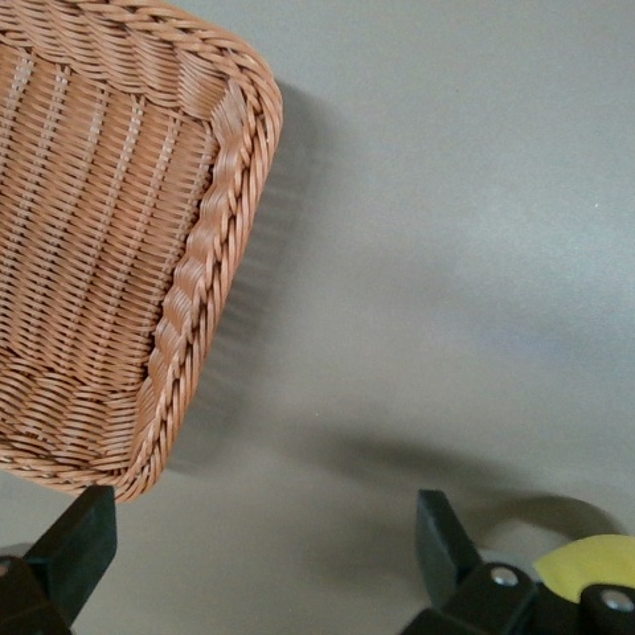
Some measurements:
Side offset from my fingertips to the reddish-brown woven wicker basket seen at (196, 285)?
About 0.038 metres to the left, I think.
What advance is still needed to bring the fingertips level with the reddish-brown woven wicker basket seen at (196, 285)?
The reddish-brown woven wicker basket seen at (196, 285): 0.085 metres.
